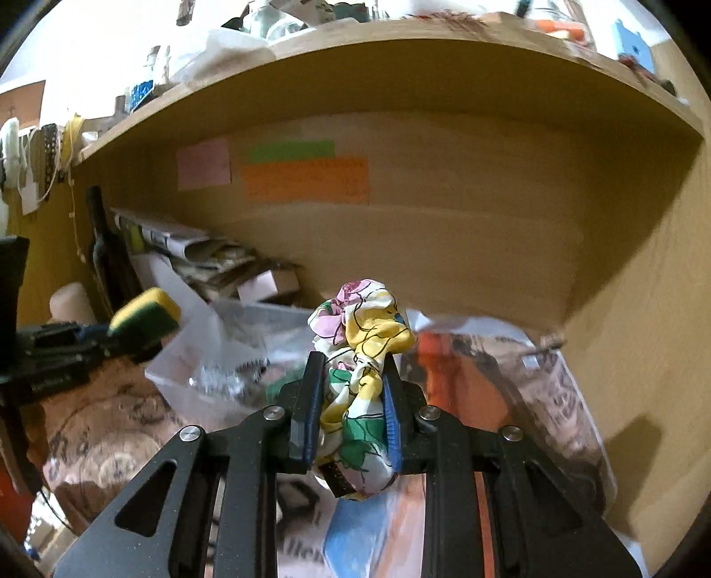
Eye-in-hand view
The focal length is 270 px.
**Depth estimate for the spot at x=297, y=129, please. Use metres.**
Approximately 0.334 meters.

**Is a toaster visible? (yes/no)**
No.

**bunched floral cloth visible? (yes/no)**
Yes.

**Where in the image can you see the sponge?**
x=144, y=312

